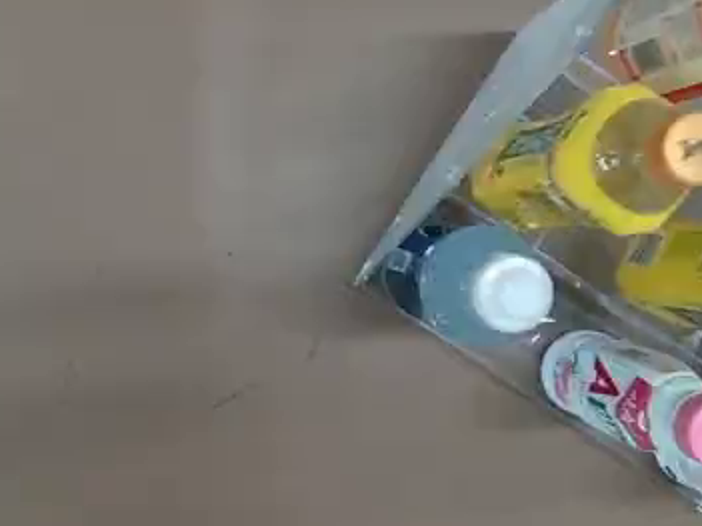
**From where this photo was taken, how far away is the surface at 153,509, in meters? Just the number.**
0.600

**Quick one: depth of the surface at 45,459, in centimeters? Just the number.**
58.8

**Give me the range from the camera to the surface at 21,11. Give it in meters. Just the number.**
0.573

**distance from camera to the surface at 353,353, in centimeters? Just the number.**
61.5

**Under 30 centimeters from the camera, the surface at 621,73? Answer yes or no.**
No

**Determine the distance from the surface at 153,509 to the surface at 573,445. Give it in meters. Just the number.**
0.342

